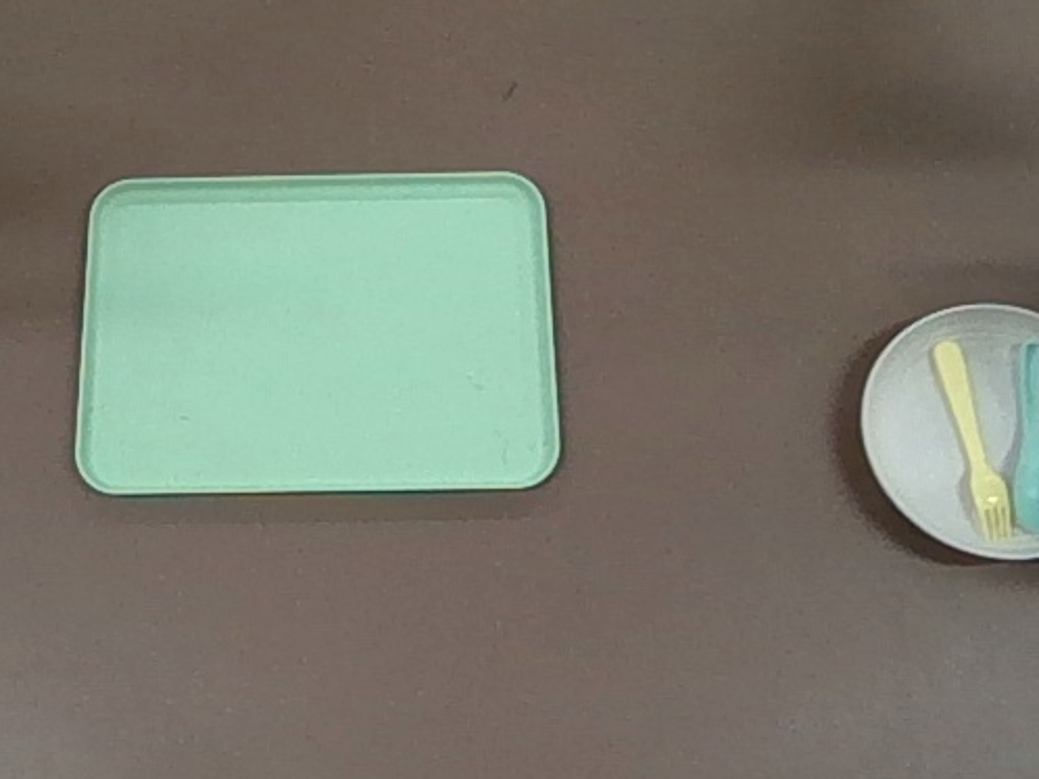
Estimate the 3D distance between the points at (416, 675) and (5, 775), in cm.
31.2
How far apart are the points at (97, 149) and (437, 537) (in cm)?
44.1
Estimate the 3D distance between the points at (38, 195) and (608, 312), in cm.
49.2
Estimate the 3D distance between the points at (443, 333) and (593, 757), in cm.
34.1
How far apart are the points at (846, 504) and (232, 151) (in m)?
0.576
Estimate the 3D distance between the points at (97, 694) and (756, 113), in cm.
72.5
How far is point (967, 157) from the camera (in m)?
1.172
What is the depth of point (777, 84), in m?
1.200
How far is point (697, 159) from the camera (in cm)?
117.9
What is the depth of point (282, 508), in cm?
107.7
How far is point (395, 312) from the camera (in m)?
1.130
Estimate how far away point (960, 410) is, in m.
1.069
